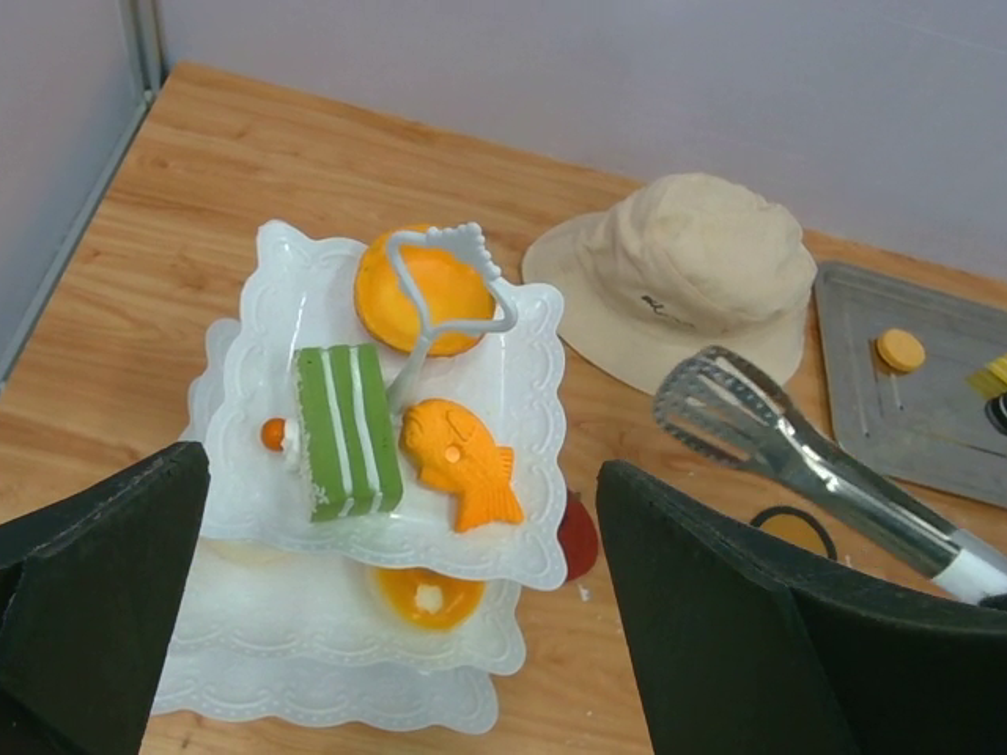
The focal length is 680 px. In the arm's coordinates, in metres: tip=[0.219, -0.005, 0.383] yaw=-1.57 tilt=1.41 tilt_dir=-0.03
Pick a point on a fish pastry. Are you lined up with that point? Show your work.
Fish pastry: at (461, 460)
Spot straight below the gripper: (324, 650)
Error right in the image: about 0.042 m
Error up in the image: about 0.054 m
Image right, in the arm's axes = (cos(yaw), sin(yaw)) = (cos(-1.57), sin(-1.57)) = (0.001, -1.000)
Image up, in the arm's axes = (-sin(yaw), cos(yaw)) = (1.000, 0.001)
Move = error right * image right + error up * image up = 0.042 * (0.001, -1.000) + 0.054 * (1.000, 0.001) = (0.054, -0.042) m
Target = tip + move = (0.219, -0.005) + (0.054, -0.042) = (0.273, -0.047) m
Length of the move = sqrt(0.054^2 + (-0.042)^2) = 0.068 m
Lined up (within 0.02 m)? 0.068 >= 0.02, so no
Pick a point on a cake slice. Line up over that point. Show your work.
Cake slice: at (346, 433)
Spot straight below the gripper: (324, 650)
Error right in the image: about -0.006 m (measured in the arm's xy plane; from this camera angle, the point appears right of the landing spot)
Error up in the image: about 0.053 m
Image right, in the arm's axes = (cos(yaw), sin(yaw)) = (cos(-1.57), sin(-1.57)) = (0.001, -1.000)
Image up, in the arm's axes = (-sin(yaw), cos(yaw)) = (1.000, 0.001)
Move = error right * image right + error up * image up = -0.006 * (0.001, -1.000) + 0.053 * (1.000, 0.001) = (0.053, 0.006) m
Target = tip + move = (0.219, -0.005) + (0.053, 0.006) = (0.272, 0.001) m
Length of the move = sqrt(0.053^2 + 0.006^2) = 0.053 m
Already lined up (within 0.02 m)? 0.053 >= 0.02, so no
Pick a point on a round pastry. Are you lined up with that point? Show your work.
Round pastry: at (453, 290)
Spot straight below the gripper: (324, 650)
Error right in the image: about 0.035 m
Error up in the image: about 0.122 m
Image right, in the arm's axes = (cos(yaw), sin(yaw)) = (cos(-1.57), sin(-1.57)) = (0.001, -1.000)
Image up, in the arm's axes = (-sin(yaw), cos(yaw)) = (1.000, 0.001)
Move = error right * image right + error up * image up = 0.035 * (0.001, -1.000) + 0.122 * (1.000, 0.001) = (0.122, -0.035) m
Target = tip + move = (0.219, -0.005) + (0.122, -0.035) = (0.341, -0.040) m
Length of the move = sqrt(0.122^2 + (-0.035)^2) = 0.127 m
Lined up (within 0.02 m)? 0.127 >= 0.02, so no
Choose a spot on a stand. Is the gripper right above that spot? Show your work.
Stand: at (527, 362)
Spot straight below the gripper: (324, 650)
Error right in the image: about 0.077 m
Error up in the image: about 0.110 m
Image right, in the arm's axes = (cos(yaw), sin(yaw)) = (cos(-1.57), sin(-1.57)) = (0.001, -1.000)
Image up, in the arm's axes = (-sin(yaw), cos(yaw)) = (1.000, 0.001)
Move = error right * image right + error up * image up = 0.077 * (0.001, -1.000) + 0.110 * (1.000, 0.001) = (0.110, -0.077) m
Target = tip + move = (0.219, -0.005) + (0.110, -0.077) = (0.329, -0.082) m
Length of the move = sqrt(0.110^2 + (-0.077)^2) = 0.134 m
Lined up (within 0.02 m)? 0.134 >= 0.02, so no
